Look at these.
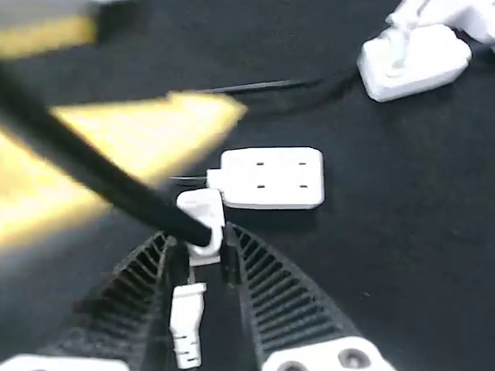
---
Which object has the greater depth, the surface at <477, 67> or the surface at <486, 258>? That would be the surface at <477, 67>.
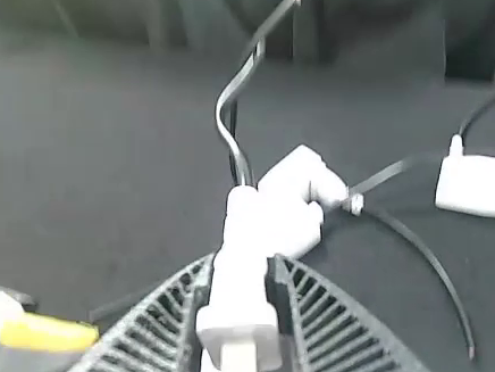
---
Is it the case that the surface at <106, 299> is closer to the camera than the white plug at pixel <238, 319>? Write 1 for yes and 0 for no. 0
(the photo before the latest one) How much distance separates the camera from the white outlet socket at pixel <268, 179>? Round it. The camera is 19 cm from the white outlet socket at pixel <268, 179>.
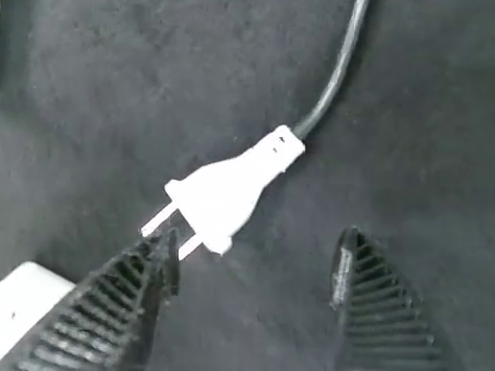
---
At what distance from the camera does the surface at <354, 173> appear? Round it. Roughly 13 cm from the viewpoint.
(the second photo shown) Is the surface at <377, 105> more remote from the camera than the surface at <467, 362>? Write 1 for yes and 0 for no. 1
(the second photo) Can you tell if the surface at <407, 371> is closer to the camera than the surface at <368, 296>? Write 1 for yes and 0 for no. 1
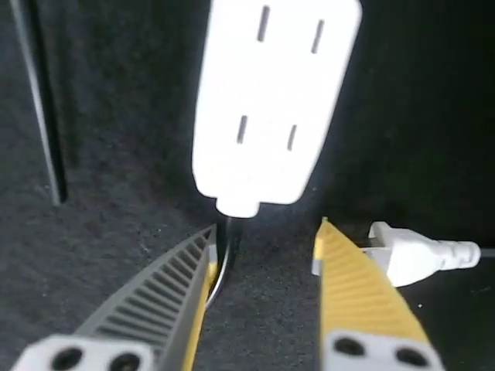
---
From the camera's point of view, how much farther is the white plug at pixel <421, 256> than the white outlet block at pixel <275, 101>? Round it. 4 cm more distance.
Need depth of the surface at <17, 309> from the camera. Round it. Close to 13 cm.
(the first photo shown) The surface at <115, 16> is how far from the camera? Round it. Approximately 10 cm.
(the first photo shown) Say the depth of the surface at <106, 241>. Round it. 20 cm from the camera.
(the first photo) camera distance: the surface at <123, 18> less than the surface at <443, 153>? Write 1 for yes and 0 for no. 1
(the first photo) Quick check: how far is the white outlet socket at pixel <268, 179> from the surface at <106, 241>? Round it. approx 9 cm
